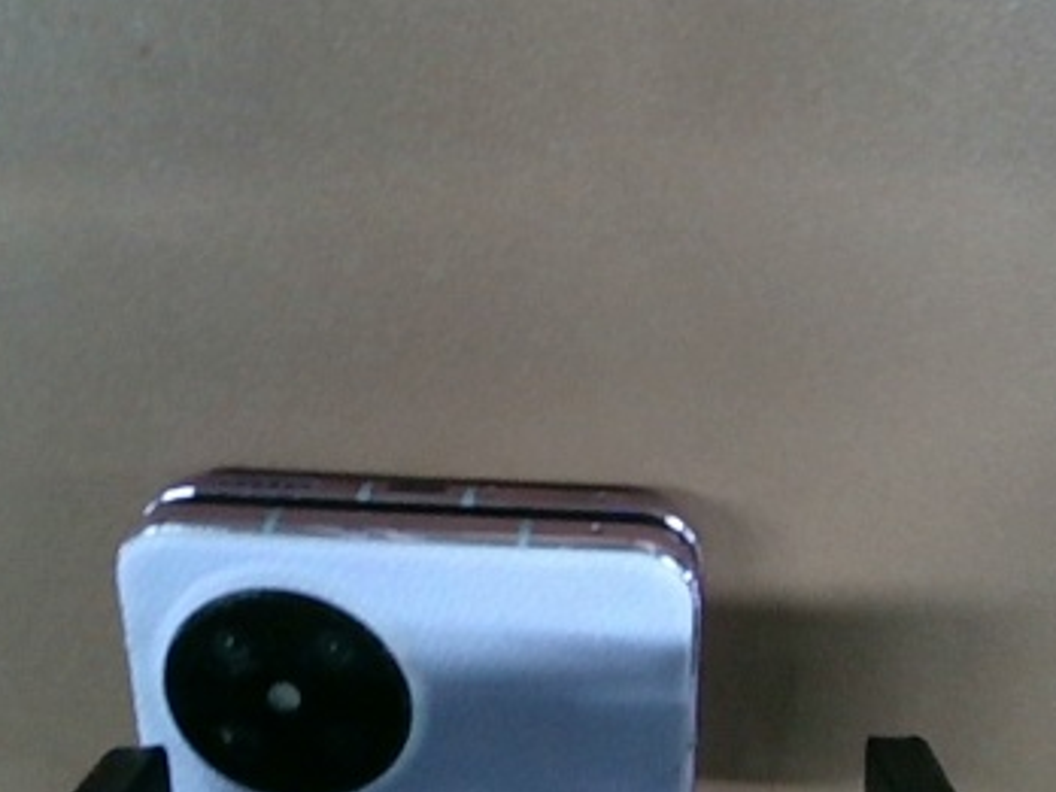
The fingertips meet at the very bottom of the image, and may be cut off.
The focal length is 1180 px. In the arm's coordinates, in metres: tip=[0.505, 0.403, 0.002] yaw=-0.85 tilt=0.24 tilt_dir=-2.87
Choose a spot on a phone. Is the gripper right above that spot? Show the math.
Phone: at (420, 784)
Where the gripper would land: (521, 763)
Gap right in the image ≈ -0.010 m
Gap up in the image ≈ 0.008 m
Image right, in the arm's axes = (cos(yaw), sin(yaw)) = (cos(-0.85), sin(-0.85)) = (0.660, -0.751)
Image up, in the arm's axes = (-sin(yaw), cos(yaw)) = (0.751, 0.660)
Move = gap right × image right + gap up × image up = -0.010 × (0.660, -0.751) + 0.008 × (0.751, 0.660) = (-0.001, 0.013) m
Goal = tip + move = (0.505, 0.403) + (-0.001, 0.013) = (0.504, 0.416) m
Distance to move = √((-0.001)² + 0.013²) = 0.013 m
Lined up (within 0.02 m)? 0.013 < 0.02, so yes
